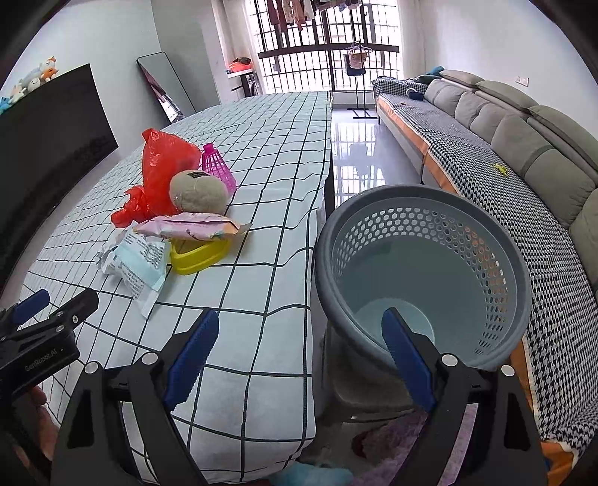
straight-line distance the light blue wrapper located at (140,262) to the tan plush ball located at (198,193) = 3.6 in.
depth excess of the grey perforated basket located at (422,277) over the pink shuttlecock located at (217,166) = 4.2 in.
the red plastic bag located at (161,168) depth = 8.8 in.
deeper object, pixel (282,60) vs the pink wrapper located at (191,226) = Pixel (282,60).
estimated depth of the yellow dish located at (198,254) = 7.9 in.
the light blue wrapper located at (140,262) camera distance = 7.1 in.
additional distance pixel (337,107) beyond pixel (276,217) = 114.9 in.
